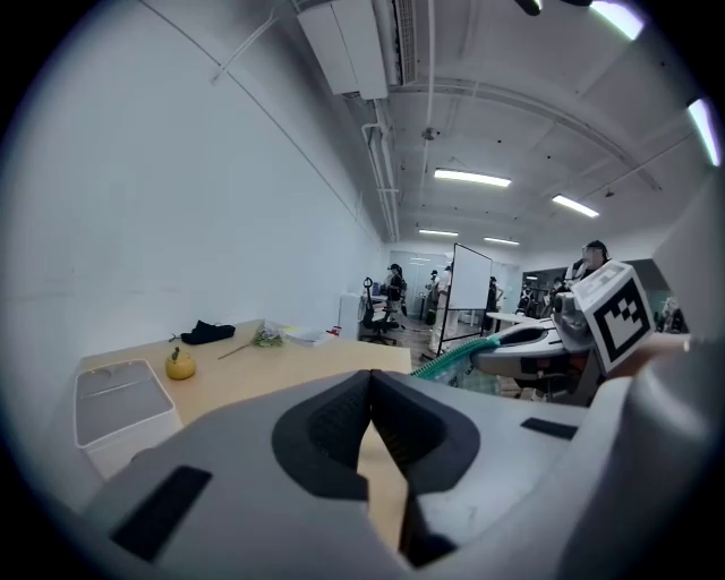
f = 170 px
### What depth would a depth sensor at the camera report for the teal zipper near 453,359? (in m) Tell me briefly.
The distance between the lens and the teal zipper near 453,359 is 0.18 m.

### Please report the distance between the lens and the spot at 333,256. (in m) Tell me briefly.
The spot at 333,256 appears at a camera distance of 2.19 m.

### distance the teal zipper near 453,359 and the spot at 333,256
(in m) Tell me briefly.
The distance of the teal zipper near 453,359 from the spot at 333,256 is about 2.14 m.

